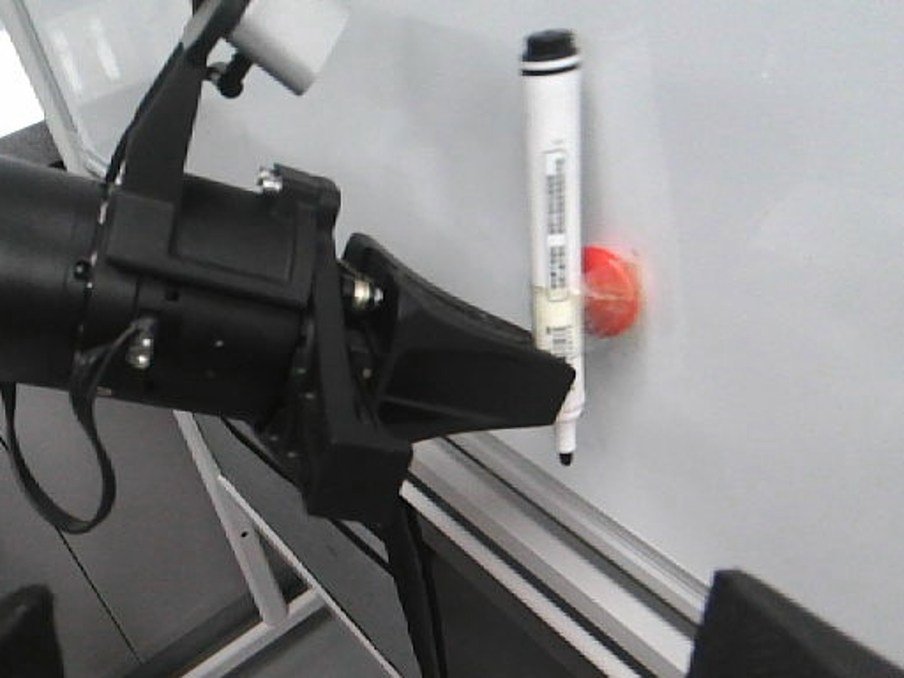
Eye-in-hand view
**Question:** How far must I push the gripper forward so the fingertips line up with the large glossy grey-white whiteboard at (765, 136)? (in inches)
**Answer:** 4.6in

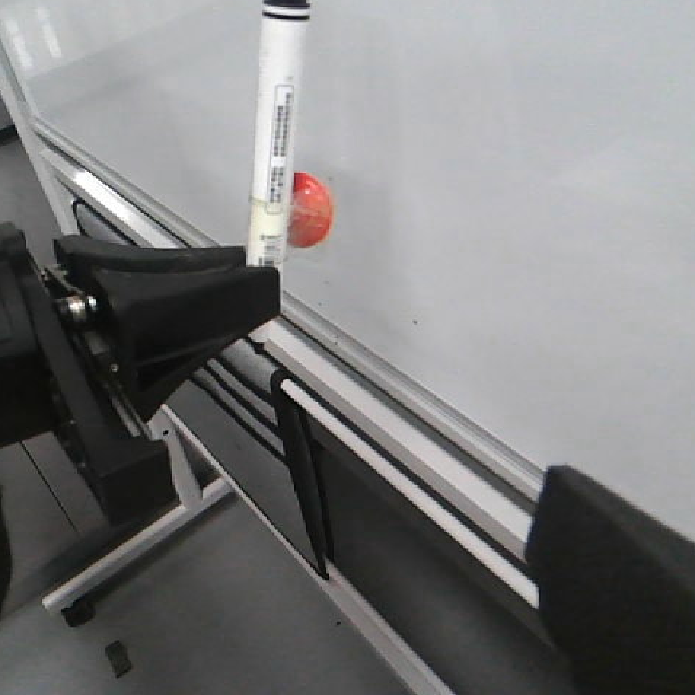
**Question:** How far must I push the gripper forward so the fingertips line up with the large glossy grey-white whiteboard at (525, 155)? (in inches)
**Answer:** 5.5in

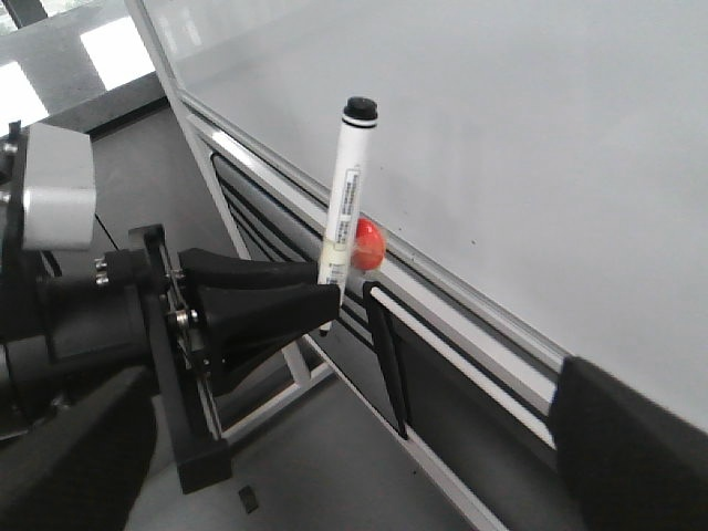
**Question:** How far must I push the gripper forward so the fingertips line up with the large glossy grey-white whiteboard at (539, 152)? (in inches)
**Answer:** 5.9in

